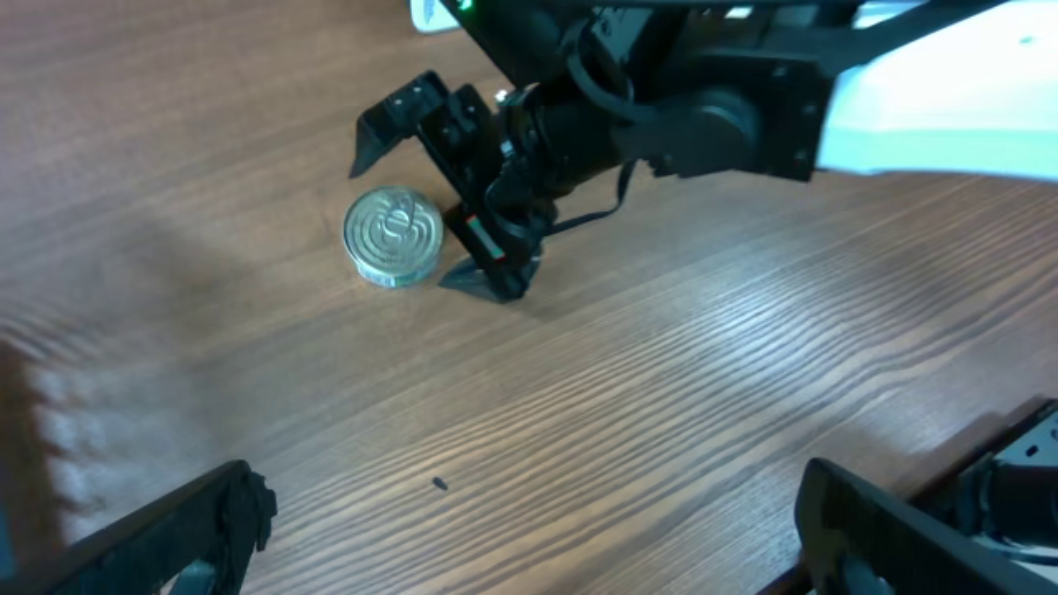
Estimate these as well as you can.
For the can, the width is 73 millimeters.
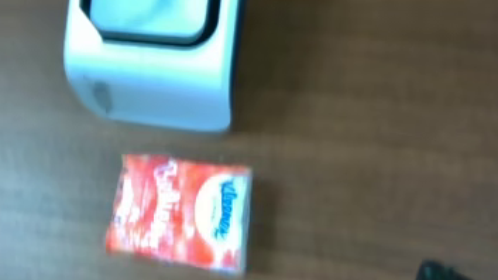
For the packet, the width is 70 millimeters.
